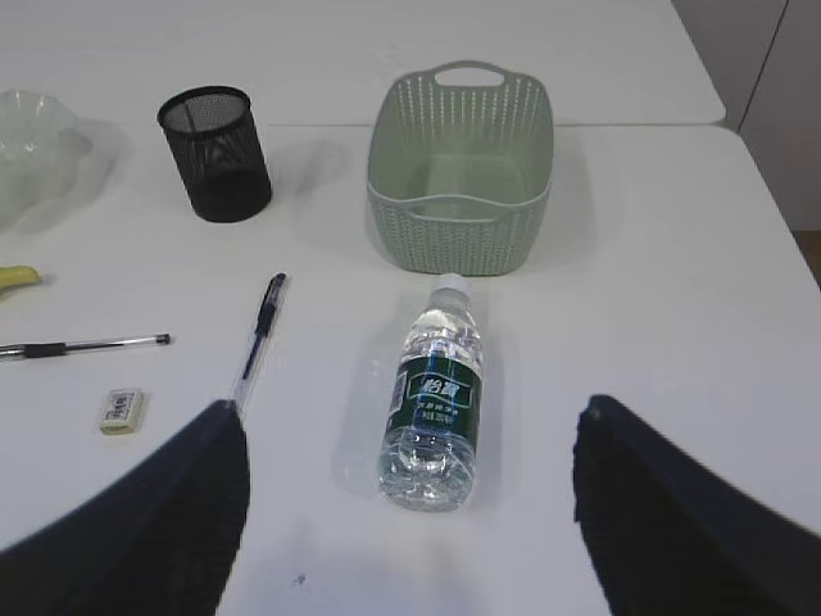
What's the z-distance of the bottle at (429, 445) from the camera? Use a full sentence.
Along the camera's viewing axis, the bottle at (429, 445) is 0.38 metres out.
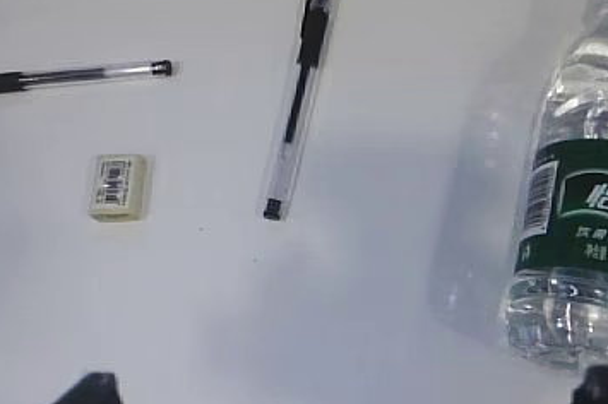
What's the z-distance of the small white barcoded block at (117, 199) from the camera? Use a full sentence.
Along the camera's viewing axis, the small white barcoded block at (117, 199) is 0.41 metres out.
